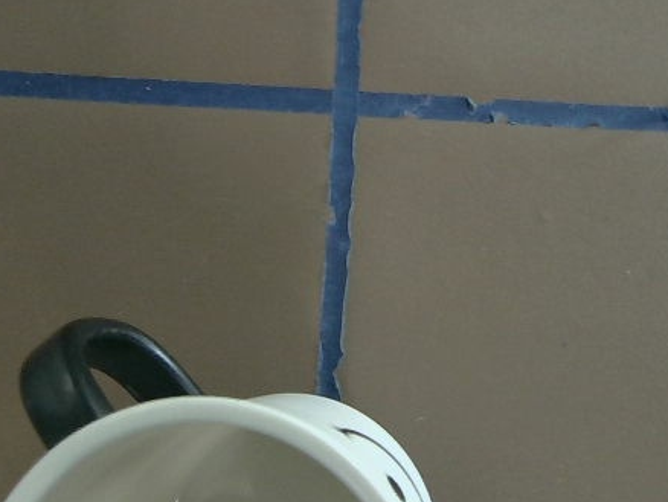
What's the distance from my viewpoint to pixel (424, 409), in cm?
25.2 cm
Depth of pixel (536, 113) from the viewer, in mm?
248 mm
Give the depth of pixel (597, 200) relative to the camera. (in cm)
24.6 cm
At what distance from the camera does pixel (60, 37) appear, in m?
0.266 m
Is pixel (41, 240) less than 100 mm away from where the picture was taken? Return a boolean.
false
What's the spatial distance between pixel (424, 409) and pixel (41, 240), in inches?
6.0 in
